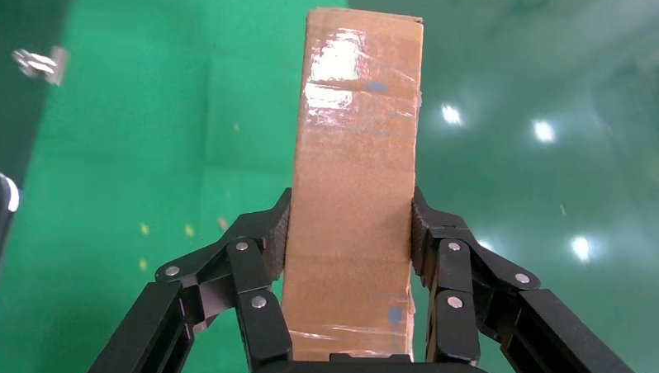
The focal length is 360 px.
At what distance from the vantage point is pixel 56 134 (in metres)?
0.59

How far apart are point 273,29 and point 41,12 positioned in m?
0.42

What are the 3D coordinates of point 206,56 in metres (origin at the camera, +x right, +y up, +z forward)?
(-0.243, 0.257, 0.714)

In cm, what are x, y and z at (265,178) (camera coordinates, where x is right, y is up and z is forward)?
(-11.9, 1.4, 66.8)

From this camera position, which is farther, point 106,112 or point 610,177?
point 610,177

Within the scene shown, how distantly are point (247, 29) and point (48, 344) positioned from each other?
65.1 centimetres

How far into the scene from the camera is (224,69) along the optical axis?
717 millimetres

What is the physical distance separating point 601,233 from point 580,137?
262 mm

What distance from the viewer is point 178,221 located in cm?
59.9

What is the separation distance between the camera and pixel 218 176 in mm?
640

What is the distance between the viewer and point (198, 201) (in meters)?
0.62

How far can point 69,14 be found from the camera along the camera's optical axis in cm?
65.7

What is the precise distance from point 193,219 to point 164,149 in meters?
0.14

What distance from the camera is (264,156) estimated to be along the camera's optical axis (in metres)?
0.68

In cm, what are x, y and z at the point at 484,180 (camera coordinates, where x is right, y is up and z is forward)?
(34.9, 1.4, 81.0)

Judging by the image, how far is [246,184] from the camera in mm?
651

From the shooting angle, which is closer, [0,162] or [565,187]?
[0,162]

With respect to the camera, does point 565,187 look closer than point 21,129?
No

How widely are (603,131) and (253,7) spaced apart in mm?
971

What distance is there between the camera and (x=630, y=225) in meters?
0.89

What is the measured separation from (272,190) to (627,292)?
0.85m
